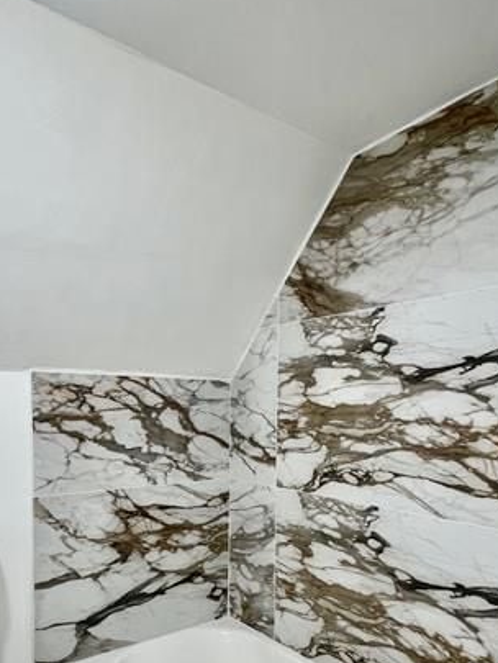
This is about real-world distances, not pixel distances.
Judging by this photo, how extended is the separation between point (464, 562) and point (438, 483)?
226 millimetres

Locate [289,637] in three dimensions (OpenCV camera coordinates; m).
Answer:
(0.16, 1.19, 1.77)

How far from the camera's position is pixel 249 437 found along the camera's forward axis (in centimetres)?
207

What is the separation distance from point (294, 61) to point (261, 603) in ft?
5.94

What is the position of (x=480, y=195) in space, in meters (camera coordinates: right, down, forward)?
(0.60, -0.33, 1.52)

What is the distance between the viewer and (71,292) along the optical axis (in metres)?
1.62

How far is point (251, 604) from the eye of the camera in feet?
6.40

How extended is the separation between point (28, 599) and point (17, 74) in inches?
60.5

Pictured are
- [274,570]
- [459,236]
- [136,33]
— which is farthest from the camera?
[274,570]

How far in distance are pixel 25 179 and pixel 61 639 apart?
4.99 feet

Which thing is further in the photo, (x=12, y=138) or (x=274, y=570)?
(x=274, y=570)

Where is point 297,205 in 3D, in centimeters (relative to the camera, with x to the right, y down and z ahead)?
(15, -39, 186)

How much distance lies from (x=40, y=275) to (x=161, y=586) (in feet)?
4.20

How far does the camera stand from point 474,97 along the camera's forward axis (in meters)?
1.56

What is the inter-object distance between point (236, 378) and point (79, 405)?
27.2 inches

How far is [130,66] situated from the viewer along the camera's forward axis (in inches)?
52.6

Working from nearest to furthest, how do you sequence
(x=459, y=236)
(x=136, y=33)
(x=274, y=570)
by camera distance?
(x=136, y=33), (x=459, y=236), (x=274, y=570)

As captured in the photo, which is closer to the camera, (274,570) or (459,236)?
(459,236)

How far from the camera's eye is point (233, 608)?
6.72 ft

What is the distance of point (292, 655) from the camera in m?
1.70

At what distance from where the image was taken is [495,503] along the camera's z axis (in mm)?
1323

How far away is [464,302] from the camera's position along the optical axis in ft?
4.88

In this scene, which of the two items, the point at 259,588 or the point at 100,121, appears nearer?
the point at 100,121
